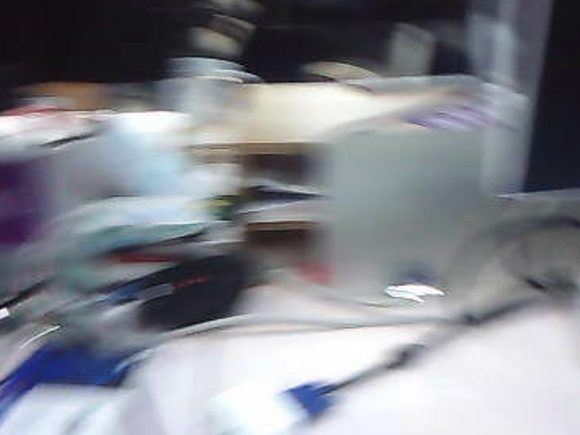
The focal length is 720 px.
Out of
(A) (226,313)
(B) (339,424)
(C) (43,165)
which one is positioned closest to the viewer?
(B) (339,424)

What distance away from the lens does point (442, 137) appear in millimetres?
593

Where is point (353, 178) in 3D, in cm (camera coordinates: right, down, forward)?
(5.4, -3.3, 61.3)

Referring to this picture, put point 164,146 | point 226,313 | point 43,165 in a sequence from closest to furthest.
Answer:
point 43,165, point 226,313, point 164,146

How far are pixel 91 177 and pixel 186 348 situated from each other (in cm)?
21.0

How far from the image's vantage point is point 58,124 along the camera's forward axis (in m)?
0.635

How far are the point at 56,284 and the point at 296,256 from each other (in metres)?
0.222

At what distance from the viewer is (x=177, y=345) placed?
0.612m

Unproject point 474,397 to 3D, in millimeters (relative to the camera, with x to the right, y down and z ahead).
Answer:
(137, 134, 531)

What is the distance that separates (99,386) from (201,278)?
0.452ft

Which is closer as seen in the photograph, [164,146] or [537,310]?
[537,310]

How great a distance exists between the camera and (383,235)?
2.096ft

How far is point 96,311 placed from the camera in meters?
0.622

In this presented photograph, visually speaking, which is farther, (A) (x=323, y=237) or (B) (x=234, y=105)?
(B) (x=234, y=105)

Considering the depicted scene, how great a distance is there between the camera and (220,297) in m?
0.628

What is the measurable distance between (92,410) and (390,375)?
0.719ft

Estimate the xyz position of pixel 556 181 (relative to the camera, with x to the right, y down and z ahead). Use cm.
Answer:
(16.4, -2.2, 43.3)

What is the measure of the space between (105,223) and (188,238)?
2.95 inches

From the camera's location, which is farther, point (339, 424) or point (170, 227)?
point (170, 227)

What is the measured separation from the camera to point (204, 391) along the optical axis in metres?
0.558

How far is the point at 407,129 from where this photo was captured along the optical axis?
592 millimetres

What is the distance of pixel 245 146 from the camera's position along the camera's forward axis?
668 mm

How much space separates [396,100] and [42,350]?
0.419 meters
